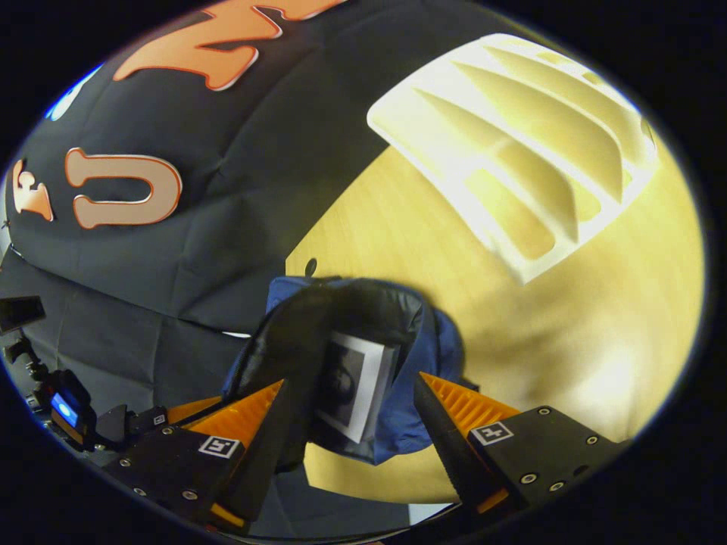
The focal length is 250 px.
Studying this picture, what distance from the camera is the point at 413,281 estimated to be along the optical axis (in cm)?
35.8

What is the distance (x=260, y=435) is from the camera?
76 millimetres

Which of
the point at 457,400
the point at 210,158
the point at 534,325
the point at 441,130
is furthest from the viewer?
the point at 210,158

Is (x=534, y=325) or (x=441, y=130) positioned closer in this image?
(x=534, y=325)

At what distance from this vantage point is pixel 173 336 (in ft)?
1.937

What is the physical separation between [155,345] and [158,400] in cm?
27.2

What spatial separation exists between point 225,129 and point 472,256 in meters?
0.494

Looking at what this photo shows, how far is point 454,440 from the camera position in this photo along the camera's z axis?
0.071m

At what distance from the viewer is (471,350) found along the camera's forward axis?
0.265m

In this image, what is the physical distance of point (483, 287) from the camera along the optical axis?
0.274 m

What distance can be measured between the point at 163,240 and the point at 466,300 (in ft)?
2.352

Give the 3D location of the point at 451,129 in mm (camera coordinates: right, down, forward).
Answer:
(129, -224, 264)

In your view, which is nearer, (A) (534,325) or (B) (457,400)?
(B) (457,400)

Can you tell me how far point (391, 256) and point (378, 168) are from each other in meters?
0.274

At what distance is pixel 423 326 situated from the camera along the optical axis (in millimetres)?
253

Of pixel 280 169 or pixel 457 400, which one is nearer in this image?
pixel 457 400

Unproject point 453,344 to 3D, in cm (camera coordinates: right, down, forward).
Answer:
(10.4, 9.1, 25.0)

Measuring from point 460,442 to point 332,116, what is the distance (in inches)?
21.47

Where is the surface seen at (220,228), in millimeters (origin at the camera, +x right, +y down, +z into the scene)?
(-372, -136, 544)

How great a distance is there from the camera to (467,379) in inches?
9.87

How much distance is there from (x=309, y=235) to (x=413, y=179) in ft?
1.198

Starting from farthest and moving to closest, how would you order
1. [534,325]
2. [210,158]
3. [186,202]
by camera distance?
[186,202] → [210,158] → [534,325]

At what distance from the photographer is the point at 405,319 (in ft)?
0.949
